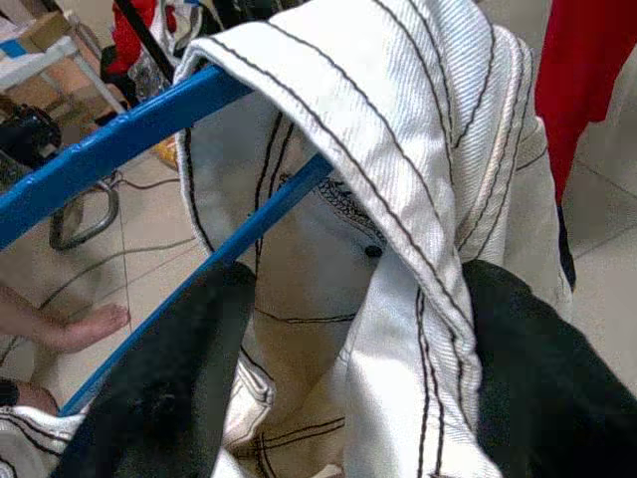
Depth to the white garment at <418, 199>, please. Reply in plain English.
The image puts the white garment at <418, 199> at a depth of 7.1 cm.
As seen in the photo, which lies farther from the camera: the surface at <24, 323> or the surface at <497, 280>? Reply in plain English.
For the surface at <24, 323> versus the surface at <497, 280>, the deeper object is the surface at <24, 323>.
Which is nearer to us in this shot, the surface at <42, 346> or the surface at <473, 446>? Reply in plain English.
Of the surface at <42, 346> and the surface at <473, 446>, the shallower in depth is the surface at <473, 446>.
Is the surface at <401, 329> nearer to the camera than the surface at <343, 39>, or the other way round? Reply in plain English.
For the surface at <343, 39> versus the surface at <401, 329>, closer to the camera is the surface at <343, 39>.
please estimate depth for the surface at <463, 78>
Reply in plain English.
The camera sees the surface at <463, 78> at a depth of 8.9 cm.
